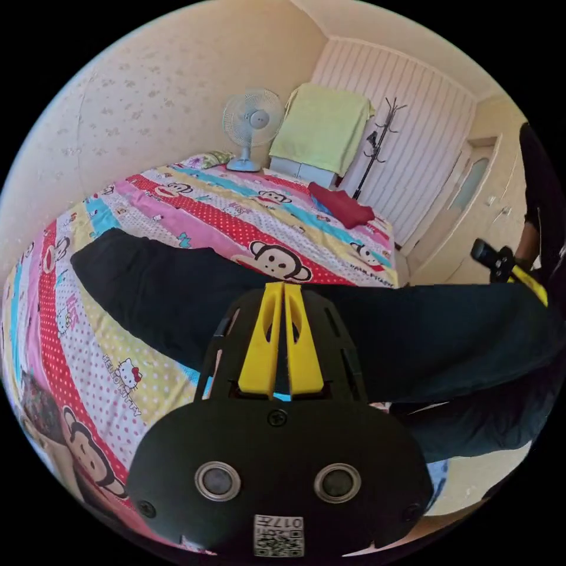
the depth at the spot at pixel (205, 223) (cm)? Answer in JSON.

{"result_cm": 57.4}

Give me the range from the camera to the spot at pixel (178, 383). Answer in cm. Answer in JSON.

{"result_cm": 24.3}

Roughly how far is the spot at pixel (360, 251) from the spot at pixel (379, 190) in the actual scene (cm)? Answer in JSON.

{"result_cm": 249.2}

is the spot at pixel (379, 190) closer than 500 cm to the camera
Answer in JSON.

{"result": true}

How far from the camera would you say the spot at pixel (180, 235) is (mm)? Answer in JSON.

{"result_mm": 511}

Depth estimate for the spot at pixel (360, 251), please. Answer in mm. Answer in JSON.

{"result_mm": 713}

